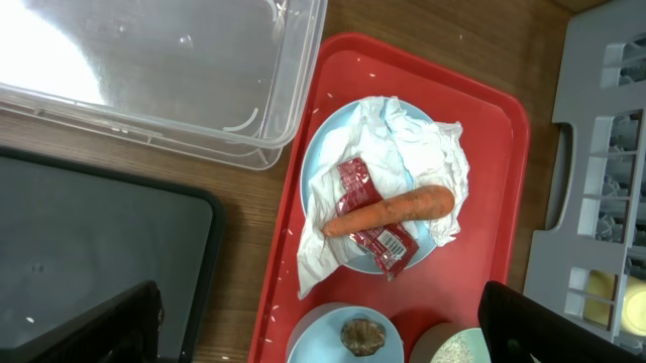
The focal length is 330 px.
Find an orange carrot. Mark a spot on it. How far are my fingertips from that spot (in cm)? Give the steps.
Where the fingertips would meet: pixel (320, 298), depth ≈ 9.5 cm
Orange carrot: pixel (427, 203), depth ≈ 33.6 cm
Forward = object depth − fingertip depth = 33.6 − 9.5 = 24.1 cm
Right of the fingertips ≈ 10.8 cm
Down from the fingertips ≈ -1.3 cm
Total distance = √(forward² + right² + down²) = √(24.1² + 10.8² + (-1.3)²) = 26.4 cm
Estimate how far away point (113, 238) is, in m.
0.28
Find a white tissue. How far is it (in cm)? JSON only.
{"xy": [420, 142], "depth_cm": 35.5}
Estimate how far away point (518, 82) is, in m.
0.43
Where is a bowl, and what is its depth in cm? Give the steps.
Position in the image: (315, 346)
Edge pixels: (292, 332), (398, 332)
Apparent size = 398 − 292 = 106 px
Physical size ≈ 10.3 cm
Depth = focal length × physical size / apparent size = 330 × 10.3 / 106 = 32.1 cm
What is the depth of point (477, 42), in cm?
41.2
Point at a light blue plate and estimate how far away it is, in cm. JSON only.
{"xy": [364, 265], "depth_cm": 33.9}
